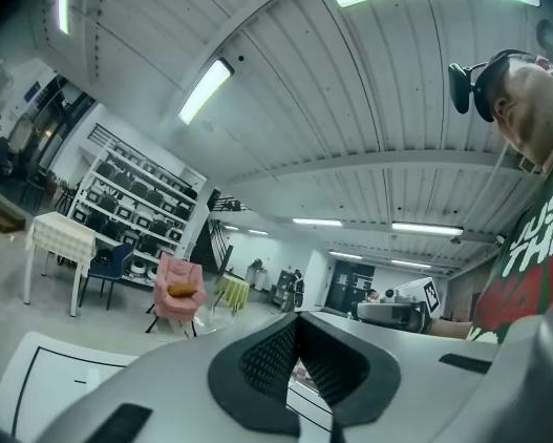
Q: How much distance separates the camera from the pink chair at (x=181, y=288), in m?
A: 1.818 meters
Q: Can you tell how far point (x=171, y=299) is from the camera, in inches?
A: 63.5 inches
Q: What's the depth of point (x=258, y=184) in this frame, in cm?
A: 374.8 centimeters
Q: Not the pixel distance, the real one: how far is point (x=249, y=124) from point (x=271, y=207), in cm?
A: 280.3 centimeters
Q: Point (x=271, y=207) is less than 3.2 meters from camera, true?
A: nope
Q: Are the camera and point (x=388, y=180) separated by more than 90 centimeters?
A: yep
